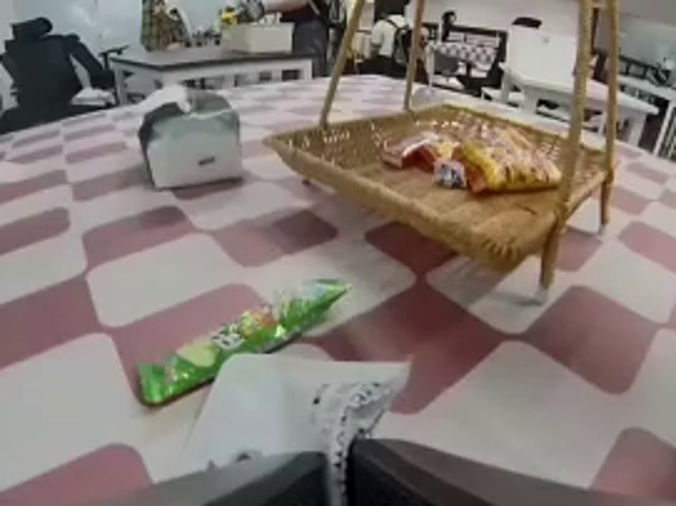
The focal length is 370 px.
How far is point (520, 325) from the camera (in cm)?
20.1
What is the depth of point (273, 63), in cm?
162.5
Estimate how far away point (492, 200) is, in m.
0.287
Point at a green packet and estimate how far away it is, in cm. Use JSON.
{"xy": [238, 342], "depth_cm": 16.6}
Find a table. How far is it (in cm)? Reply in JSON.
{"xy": [28, 310], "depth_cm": 19.5}
